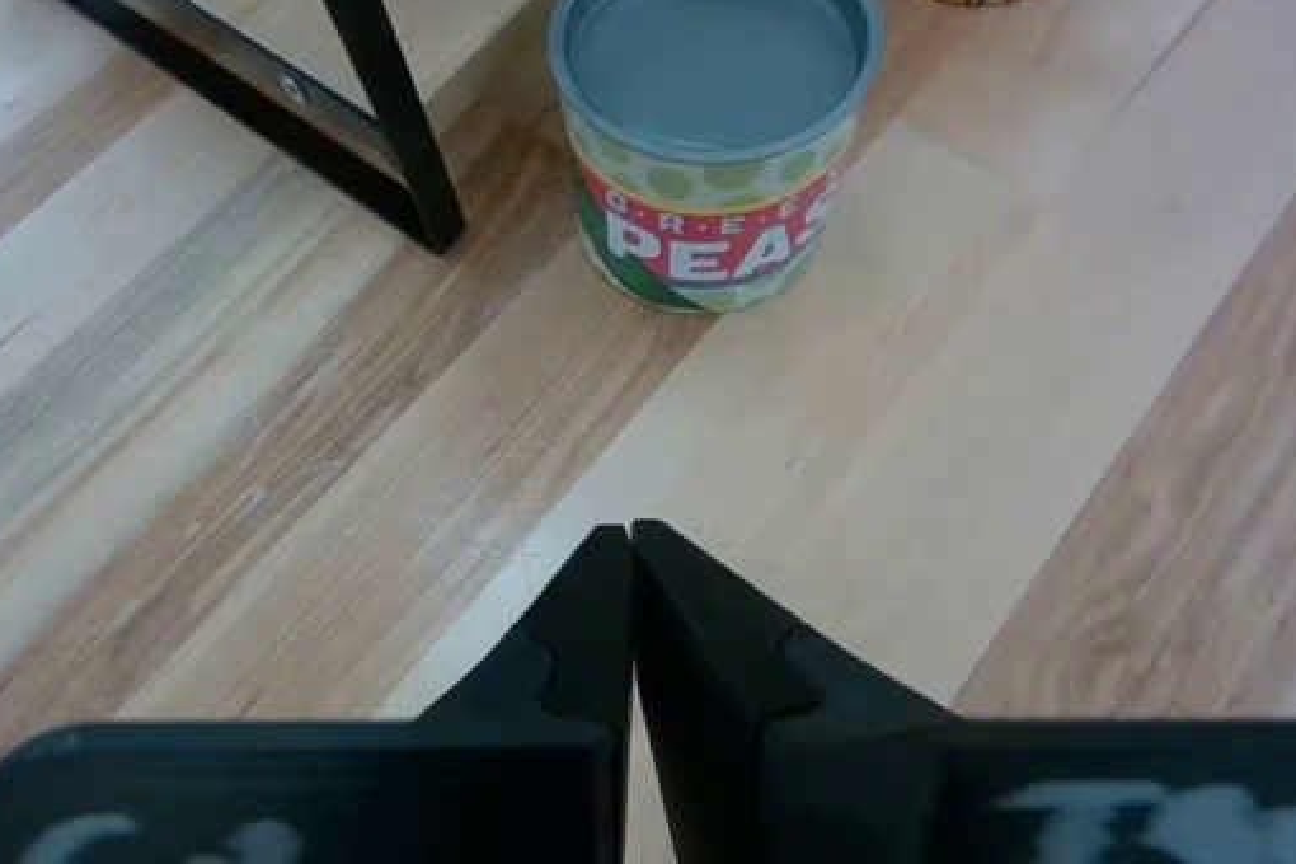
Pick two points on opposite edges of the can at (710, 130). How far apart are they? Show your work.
Actual span ≈ 5.5 cm
Edges: (567, 130), (855, 130)
Span in the image = 855 − 567 = 288 px
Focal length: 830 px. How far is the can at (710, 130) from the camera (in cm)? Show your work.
Distance from the camera = focal length × actual span ÷ span in the image = 830 × 5.5 ÷ 288 = 15.9 cm
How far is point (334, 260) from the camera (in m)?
0.219
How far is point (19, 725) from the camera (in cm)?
18.1
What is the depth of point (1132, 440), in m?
0.176
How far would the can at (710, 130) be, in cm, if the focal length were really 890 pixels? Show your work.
Distance from the camera = focal length × actual span ÷ span in the image = 890 × 5.5 ÷ 288 = 17.0 cm
